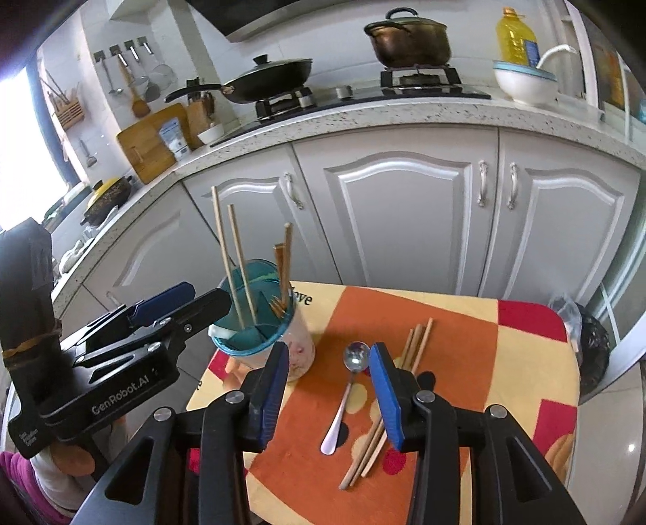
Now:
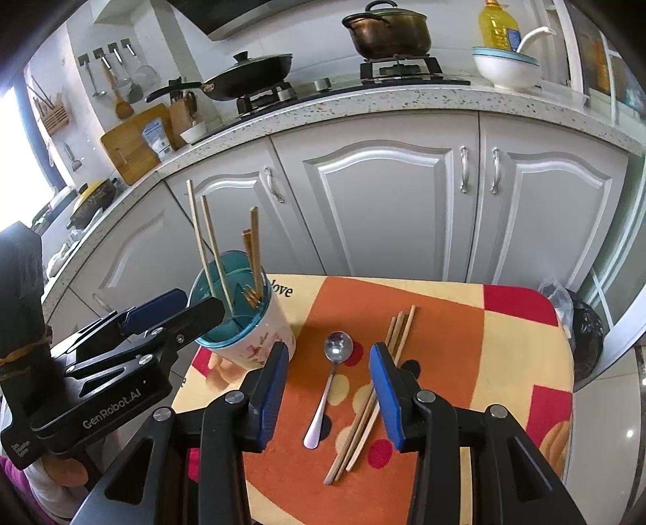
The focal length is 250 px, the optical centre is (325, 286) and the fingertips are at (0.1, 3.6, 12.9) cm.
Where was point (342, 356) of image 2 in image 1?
[361, 366]
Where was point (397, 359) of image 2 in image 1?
[414, 370]
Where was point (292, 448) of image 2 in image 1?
[309, 454]
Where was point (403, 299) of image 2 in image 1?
[421, 311]
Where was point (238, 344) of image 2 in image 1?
[262, 353]
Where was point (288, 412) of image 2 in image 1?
[304, 418]
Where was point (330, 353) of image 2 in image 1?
[349, 363]
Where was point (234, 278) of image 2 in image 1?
[257, 285]
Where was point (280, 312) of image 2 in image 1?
[302, 322]
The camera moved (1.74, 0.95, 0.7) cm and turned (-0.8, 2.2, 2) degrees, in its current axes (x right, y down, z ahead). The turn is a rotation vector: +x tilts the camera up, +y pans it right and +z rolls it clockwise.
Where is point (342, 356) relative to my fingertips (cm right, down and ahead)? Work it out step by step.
In image 1: (361, 366)
Lens distortion: too large to triangulate
Estimated depth: about 31.5 cm
Right of the camera: about 2.2 cm
Down from the camera: about 9.1 cm
Offset = (right, down, depth) - fingertips = (2.2, 9.1, 31.5) - (0.1, 3.6, 12.9) = (2.1, 5.5, 18.6) cm
Between the fingers? no
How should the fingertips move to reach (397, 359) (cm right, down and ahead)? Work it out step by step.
In image 1: (414, 370)
Lens distortion: small
Without the rotation = (414, 370) rotated by (0.8, -2.2, -2) degrees = (406, 362)
Shift in x = 406 - 397 = 9 px, too small to triangulate
Estimated depth: about 29.8 cm
Right of the camera: about 9.2 cm
Down from the camera: about 9.4 cm
Offset = (right, down, depth) - fingertips = (9.2, 9.4, 29.8) - (0.1, 3.6, 12.9) = (9.1, 5.8, 16.9) cm
Between the fingers? no
